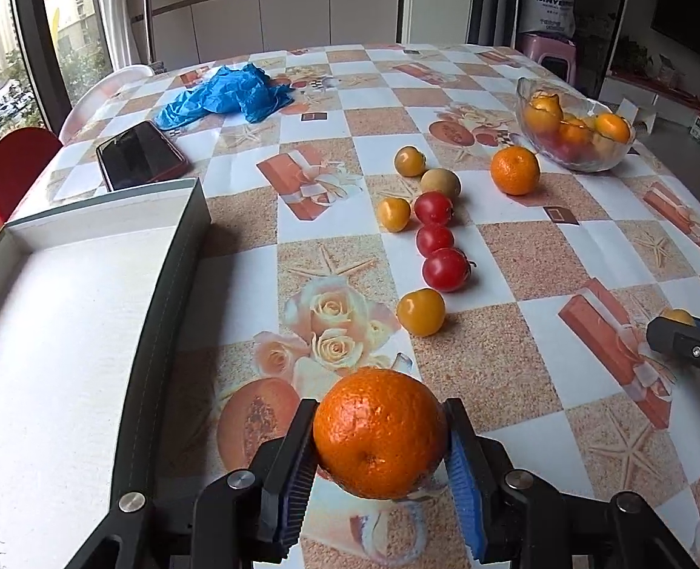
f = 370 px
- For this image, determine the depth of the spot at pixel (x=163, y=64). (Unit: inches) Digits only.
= 46.2
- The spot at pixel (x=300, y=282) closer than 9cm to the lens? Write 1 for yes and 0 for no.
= 0
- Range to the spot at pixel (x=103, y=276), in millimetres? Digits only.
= 214
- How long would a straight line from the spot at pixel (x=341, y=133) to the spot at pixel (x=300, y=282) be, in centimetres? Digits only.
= 18.1
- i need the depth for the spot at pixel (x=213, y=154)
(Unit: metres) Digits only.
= 0.312
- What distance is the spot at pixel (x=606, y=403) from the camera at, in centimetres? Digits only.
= 14.9
